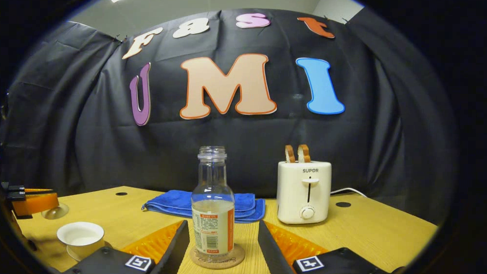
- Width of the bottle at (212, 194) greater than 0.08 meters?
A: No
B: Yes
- A
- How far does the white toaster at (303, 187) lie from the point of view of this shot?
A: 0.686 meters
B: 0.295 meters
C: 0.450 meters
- B
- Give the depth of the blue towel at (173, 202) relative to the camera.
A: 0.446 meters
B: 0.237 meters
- A
